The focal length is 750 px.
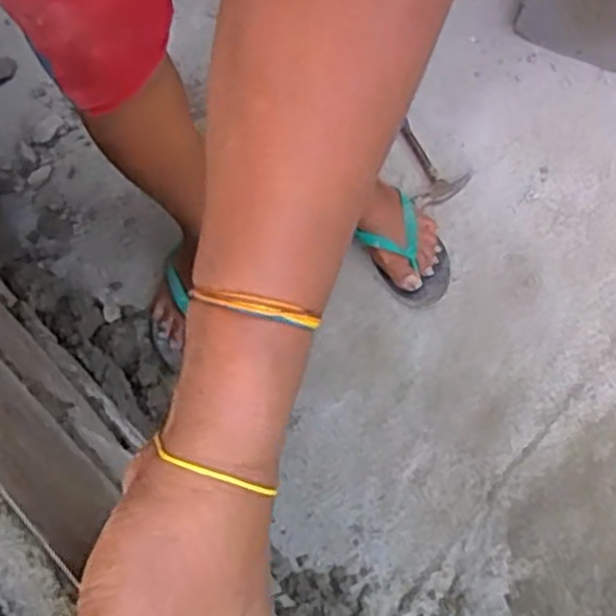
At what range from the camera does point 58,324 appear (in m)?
0.996

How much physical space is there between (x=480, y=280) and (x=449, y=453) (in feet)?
0.817

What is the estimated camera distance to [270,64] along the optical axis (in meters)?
0.260

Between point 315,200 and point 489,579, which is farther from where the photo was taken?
point 489,579

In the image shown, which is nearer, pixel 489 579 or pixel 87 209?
pixel 489 579

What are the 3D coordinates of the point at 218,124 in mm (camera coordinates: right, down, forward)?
(-34, -71, 286)

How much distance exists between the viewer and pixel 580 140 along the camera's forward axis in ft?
3.742

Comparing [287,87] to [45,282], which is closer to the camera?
[287,87]

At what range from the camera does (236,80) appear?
10.78 inches

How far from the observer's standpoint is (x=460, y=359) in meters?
1.031

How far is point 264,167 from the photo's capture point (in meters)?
0.268

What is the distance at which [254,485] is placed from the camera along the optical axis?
0.270 meters

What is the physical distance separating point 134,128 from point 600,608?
79.1 centimetres

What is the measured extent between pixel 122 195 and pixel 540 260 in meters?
0.629

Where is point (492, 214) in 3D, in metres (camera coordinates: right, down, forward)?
(0.278, -0.143, 1.106)

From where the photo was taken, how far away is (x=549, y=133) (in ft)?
3.758

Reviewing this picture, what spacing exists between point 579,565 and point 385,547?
9.51 inches

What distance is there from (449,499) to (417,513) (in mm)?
45

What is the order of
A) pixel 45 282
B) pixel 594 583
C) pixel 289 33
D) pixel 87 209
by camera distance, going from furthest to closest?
1. pixel 87 209
2. pixel 45 282
3. pixel 594 583
4. pixel 289 33

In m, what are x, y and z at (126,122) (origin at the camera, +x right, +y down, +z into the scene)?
(-0.197, -0.204, 0.822)

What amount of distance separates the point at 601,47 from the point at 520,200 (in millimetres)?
277

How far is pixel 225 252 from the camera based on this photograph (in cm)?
27.8

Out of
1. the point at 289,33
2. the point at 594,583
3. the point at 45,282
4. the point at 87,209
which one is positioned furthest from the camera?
the point at 87,209
